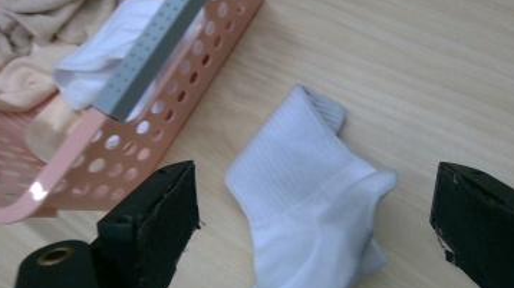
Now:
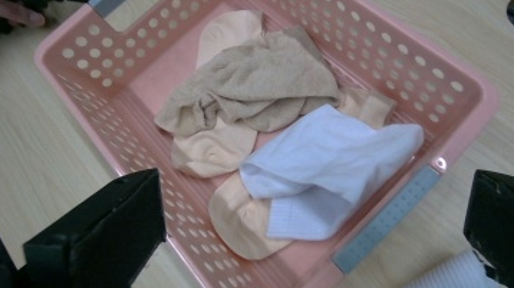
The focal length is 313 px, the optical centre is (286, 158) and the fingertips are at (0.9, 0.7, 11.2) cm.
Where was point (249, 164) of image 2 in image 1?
[57, 70]
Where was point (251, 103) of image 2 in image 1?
[56, 12]
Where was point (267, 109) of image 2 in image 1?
[78, 15]
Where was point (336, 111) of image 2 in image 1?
out of view
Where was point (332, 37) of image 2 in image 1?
out of view
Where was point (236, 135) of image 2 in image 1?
[52, 55]
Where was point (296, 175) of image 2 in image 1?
[99, 61]
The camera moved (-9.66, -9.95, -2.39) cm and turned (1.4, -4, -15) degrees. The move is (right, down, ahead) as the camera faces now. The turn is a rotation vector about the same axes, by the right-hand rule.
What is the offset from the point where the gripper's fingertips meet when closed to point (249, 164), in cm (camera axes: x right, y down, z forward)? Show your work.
In image 1: (57, 70)
Lens distortion: small
Without the rotation = (57, 70) rotated by (-1.4, 4, 15) degrees = (118, 31)
Disparity in y = 31 − 164 = -133 px
Pixels from centre = 31 − 158 = -127 px
Depth = (focal length × move down − pixels from centre × move ahead) / disparity = (313 × (-9.95) − (-127) × (-2.39)) / (-133) = (-3114.35 − 303.53) / (-133) = -3417.88 / (-133) = 25.7 cm
Right of the camera = (x − centre x) × depth / focal length = (249 − 286) × 25.7 / 313 = -3.0 cm
Down from the camera = (y − centre y) × depth / focal length = (164 − 158) × 25.7 / 313 = 0.5 cm
From the fingertips = (right, down, depth) − fingertips = (-3.0, 0.5, 25.7) − (0.9, 0.7, 11.2) = (-3.9, -0.2, 14.5) cm
Is that point where the fingertips would close? no
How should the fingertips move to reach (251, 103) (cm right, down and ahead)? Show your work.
In image 1: (56, 12)
Lens distortion: small
Without the rotation = (56, 12) rotated by (-1.4, 4, 15) degrees = (132, -22)
Disparity in y = -22 − 103 = -125 px
Pixels from centre = -22 − 158 = -180 px
Depth = (focal length × move down − pixels from centre × move ahead) / disparity = (313 × (-9.95) − (-180) × (-2.39)) / (-125) = (-3114.35 − 430.2) / (-125) = -3544.55 / (-125) = 28.4 cm
Right of the camera = (x − centre x) × depth / focal length = (251 − 286) × 28.4 / 313 = -3.2 cm
Down from the camera = (y − centre y) × depth / focal length = (103 − 158) × 28.4 / 313 = -5.0 cm
From the fingertips = (right, down, depth) − fingertips = (-3.2, -5.0, 28.4) − (0.9, 0.7, 11.2) = (-4.1, -5.7, 17.2) cm
Is that point where the fingertips would close? no
